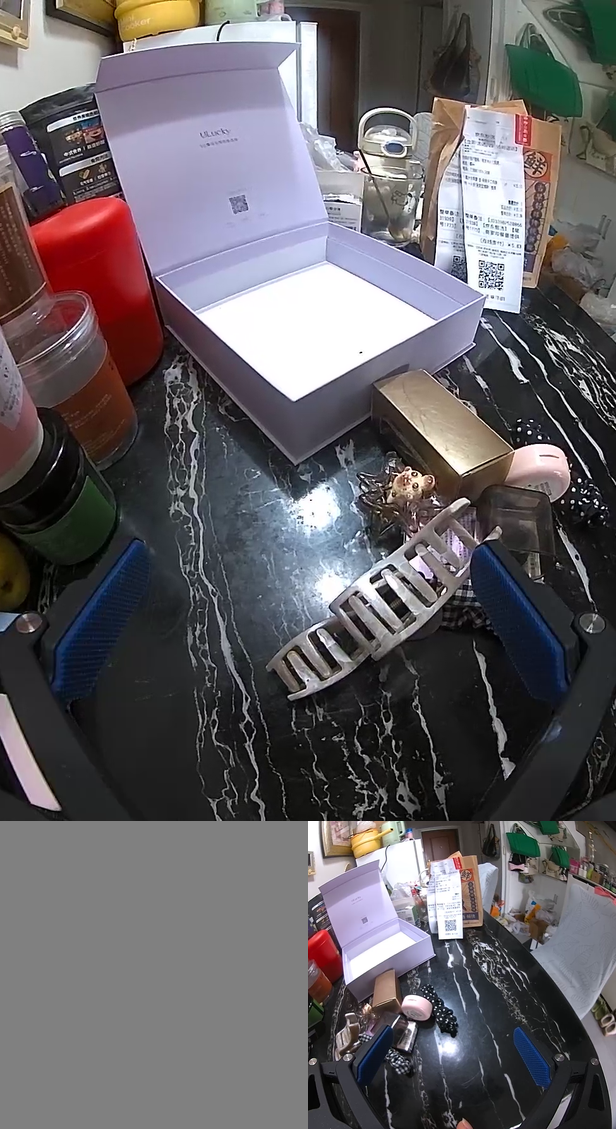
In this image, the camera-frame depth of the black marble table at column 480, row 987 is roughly 0.286 meters.
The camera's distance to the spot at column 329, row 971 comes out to 0.293 meters.
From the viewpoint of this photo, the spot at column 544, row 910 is 1.644 meters away.
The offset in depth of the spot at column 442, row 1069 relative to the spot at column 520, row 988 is -0.099 meters.
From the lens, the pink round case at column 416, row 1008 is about 0.208 meters away.
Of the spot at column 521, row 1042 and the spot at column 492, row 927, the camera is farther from the spot at column 492, row 927.
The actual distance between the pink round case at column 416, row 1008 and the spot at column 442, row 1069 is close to 0.100 meters.
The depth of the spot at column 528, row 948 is 1.397 meters.
